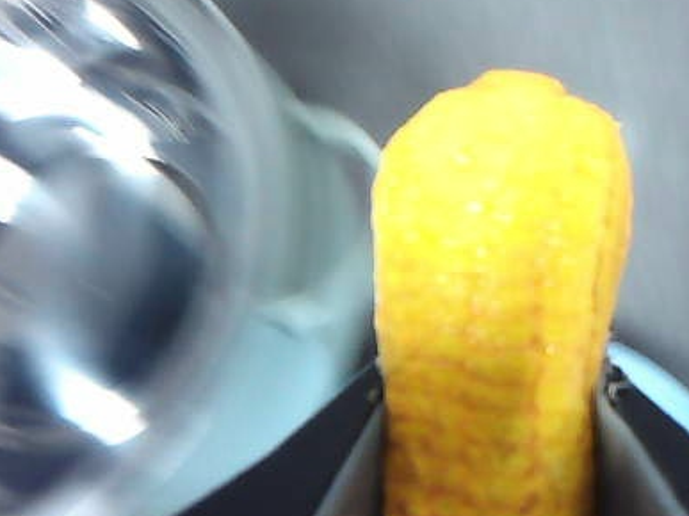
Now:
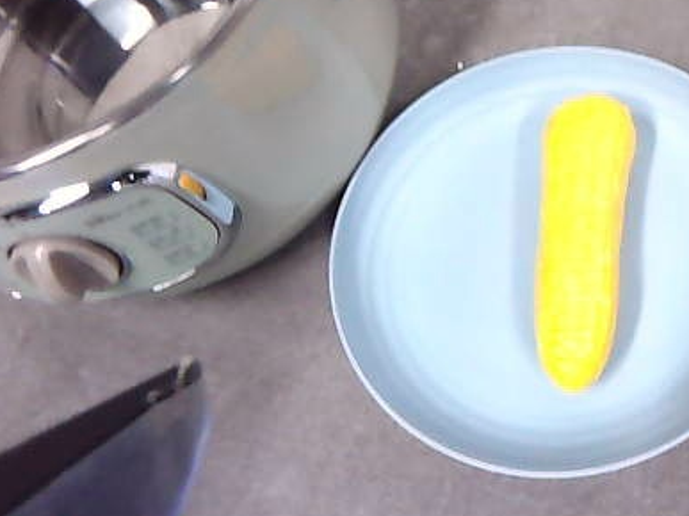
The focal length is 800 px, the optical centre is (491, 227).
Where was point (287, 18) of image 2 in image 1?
[250, 388]
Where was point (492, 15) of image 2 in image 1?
hidden
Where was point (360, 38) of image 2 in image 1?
[331, 335]
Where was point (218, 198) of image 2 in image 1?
out of view
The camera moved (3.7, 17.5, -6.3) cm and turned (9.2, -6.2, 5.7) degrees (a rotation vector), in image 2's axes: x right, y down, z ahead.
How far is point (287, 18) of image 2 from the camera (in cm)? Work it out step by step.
In image 1: (250, 388)
Lens distortion: small
Corrected for the turn = (250, 388) rotated by (-9.2, 6.2, -5.7) degrees = (356, 541)
Parallax in y = 541 − 18 = 523 px
Pixels from centre = 541 − 227 = 314 px
Depth = (focal length × move down − pixels from centre × move ahead) / parallax = (800 × 17.5 − 314 × (-6.3)) / 523 = (14000 − (-1978.2)) / 523 = 15978.2 / 523 = 30.6 cm
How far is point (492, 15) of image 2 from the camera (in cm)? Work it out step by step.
In image 1: hidden, so can't triangulate
Estimated depth ≈ 43.5 cm
